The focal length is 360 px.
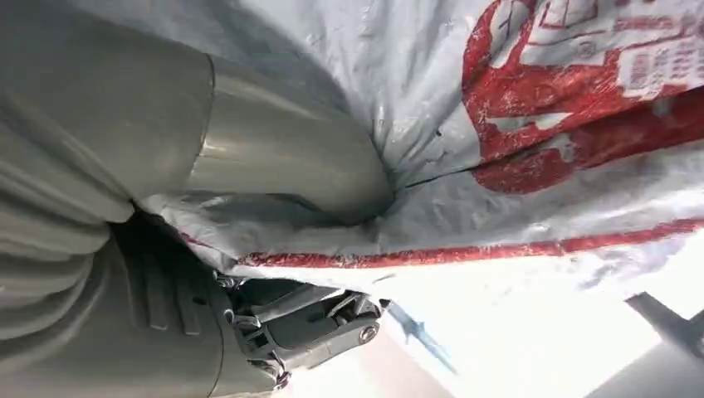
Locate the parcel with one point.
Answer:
(498,124)

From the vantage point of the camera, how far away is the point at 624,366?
1.817 m

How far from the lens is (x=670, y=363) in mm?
1719

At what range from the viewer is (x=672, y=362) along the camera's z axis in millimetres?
1714

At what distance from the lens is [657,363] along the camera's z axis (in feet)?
5.725

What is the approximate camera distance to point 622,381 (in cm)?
182.2

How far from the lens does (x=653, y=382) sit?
5.745ft

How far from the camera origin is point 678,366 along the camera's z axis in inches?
67.09
